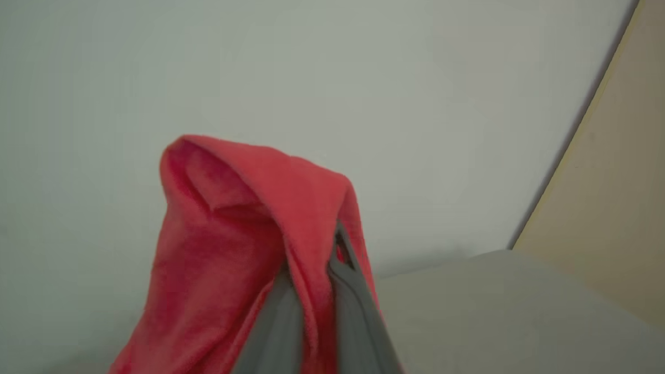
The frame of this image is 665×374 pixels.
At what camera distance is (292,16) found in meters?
0.351

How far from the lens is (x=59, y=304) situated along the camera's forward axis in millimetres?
341

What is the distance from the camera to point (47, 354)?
356 mm

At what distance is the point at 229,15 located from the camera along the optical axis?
319 millimetres

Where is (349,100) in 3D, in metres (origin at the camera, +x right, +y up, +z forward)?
(0.026, 0.136, 0.441)

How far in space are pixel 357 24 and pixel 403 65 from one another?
0.349 ft

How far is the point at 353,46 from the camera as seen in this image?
406mm

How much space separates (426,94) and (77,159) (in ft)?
1.721

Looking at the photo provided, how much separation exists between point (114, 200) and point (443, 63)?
21.42 inches

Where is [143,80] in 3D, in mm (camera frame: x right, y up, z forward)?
(-213, 120, 303)

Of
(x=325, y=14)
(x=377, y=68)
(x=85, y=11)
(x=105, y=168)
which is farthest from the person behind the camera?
(x=377, y=68)

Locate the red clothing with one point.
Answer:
[222,240]

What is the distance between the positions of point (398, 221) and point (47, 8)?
24.77 inches

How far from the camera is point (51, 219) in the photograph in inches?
12.08

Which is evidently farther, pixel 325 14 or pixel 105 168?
pixel 325 14

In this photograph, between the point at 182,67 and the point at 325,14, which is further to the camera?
the point at 325,14

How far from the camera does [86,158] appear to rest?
303 mm

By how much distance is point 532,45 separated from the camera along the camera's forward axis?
56.1 cm
